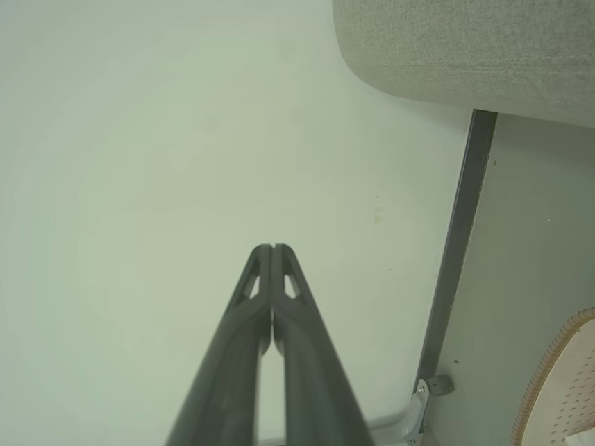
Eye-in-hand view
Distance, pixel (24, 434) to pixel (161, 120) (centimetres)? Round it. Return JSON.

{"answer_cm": 79}

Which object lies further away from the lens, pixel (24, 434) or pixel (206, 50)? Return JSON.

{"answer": "pixel (24, 434)"}

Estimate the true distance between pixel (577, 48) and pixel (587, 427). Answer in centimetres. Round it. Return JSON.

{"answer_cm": 50}

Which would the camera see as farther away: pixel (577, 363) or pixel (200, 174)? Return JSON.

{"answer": "pixel (200, 174)"}

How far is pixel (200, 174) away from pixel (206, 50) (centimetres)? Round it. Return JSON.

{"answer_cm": 18}

